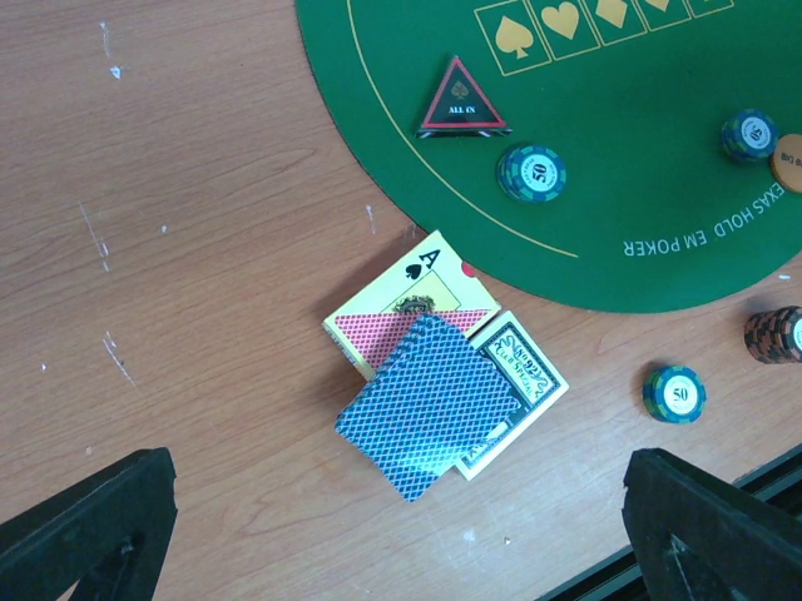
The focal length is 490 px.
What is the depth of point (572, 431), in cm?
33.1
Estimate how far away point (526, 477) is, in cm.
32.1
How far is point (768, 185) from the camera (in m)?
0.39
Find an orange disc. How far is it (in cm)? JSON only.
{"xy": [786, 159], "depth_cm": 38.7}
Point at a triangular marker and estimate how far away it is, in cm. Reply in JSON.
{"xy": [460, 112], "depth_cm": 33.5}
